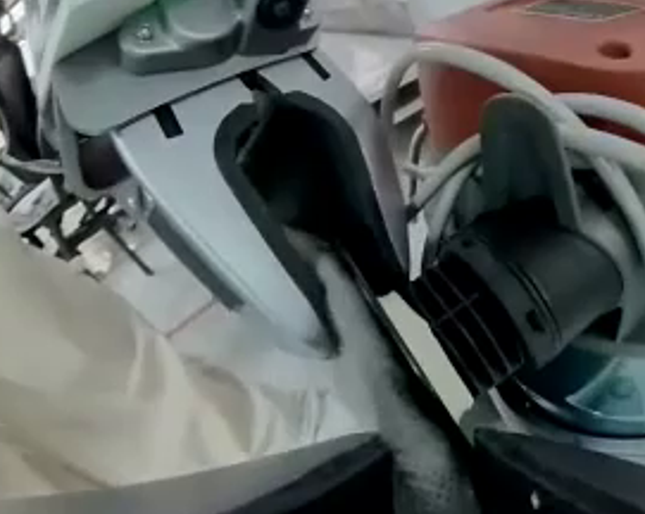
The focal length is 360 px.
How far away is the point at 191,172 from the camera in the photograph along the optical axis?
4.54 inches

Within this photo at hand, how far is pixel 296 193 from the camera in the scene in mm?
158

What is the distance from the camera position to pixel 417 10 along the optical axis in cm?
64.5

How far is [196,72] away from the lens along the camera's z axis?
0.12 m

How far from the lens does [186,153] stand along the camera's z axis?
11.6 cm

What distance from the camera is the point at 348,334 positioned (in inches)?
4.84

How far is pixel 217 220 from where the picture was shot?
115mm

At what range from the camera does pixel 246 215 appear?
119 mm

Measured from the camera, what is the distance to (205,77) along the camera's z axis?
0.396 ft
